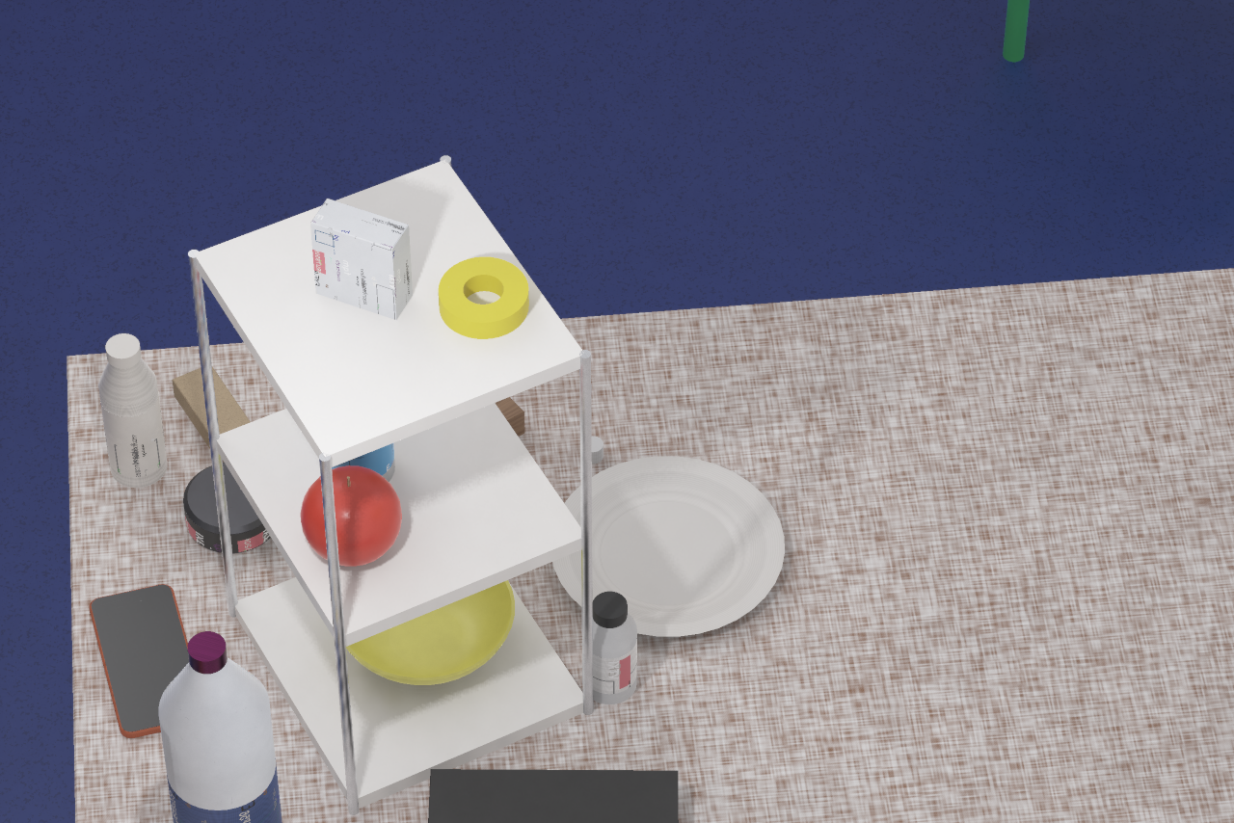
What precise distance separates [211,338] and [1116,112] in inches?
47.94

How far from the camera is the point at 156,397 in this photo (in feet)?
11.86

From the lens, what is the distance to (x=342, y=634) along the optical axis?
325.4 cm

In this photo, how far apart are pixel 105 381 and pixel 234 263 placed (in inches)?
15.81

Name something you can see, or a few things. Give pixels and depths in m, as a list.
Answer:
- box [362,258]: 3.152 m
- plate [678,544]: 3.628 m

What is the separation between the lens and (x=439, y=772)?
11.225 ft

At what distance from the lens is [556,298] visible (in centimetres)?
506.7

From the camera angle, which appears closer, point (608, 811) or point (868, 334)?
point (608, 811)

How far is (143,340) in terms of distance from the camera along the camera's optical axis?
16.467ft

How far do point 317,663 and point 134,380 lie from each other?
30.2cm

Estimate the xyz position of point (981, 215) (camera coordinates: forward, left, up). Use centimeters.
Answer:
(516.3, -46.3, 24.9)

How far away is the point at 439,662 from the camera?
3.52 meters

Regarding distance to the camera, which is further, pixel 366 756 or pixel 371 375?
pixel 366 756

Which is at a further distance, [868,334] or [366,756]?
[868,334]

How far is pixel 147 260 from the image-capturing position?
510.9 centimetres

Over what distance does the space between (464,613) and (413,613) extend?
0.27m

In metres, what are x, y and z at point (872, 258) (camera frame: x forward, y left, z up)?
(5.112, -0.322, 0.192)

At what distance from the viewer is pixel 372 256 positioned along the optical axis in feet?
10.32
